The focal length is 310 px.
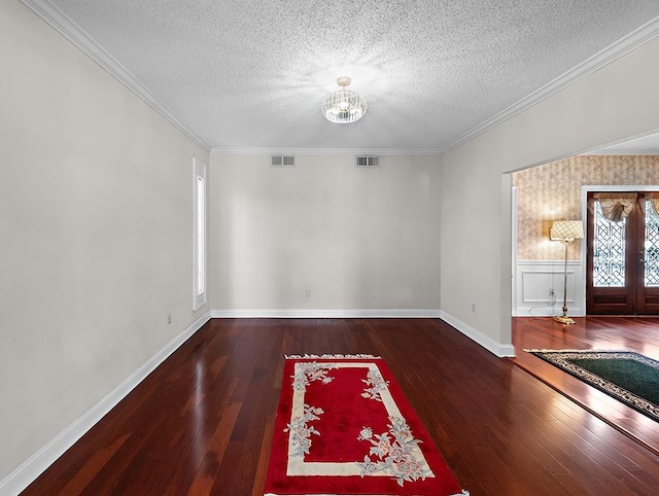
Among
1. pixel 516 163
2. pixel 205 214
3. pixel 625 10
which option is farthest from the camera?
pixel 205 214

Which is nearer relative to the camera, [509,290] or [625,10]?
[625,10]

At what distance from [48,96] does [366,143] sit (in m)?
3.73

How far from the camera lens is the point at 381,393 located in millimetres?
2762

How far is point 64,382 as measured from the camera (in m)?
2.06

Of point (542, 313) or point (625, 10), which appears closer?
point (625, 10)

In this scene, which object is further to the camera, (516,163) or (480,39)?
(516,163)

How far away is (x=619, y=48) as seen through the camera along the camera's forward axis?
7.32 ft

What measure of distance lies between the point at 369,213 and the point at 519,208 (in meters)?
2.66

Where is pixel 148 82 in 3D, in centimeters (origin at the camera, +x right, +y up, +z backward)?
(-165, 151, -288)

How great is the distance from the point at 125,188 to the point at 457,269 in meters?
4.31

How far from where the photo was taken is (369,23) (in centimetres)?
205

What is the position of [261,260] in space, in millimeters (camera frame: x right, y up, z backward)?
(-1129, -212, -5195)

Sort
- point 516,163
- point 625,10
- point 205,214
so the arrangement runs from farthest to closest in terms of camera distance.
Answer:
1. point 205,214
2. point 516,163
3. point 625,10

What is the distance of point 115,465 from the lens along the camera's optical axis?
1906 mm

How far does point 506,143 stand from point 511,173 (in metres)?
0.35

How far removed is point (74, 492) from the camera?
1708 mm

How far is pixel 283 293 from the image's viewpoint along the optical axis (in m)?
5.23

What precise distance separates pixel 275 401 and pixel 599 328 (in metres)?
5.00

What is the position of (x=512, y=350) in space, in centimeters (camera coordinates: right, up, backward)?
(214, -120, -368)

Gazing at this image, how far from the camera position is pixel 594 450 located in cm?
205

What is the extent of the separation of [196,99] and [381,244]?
3368mm

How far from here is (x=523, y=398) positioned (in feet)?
8.93
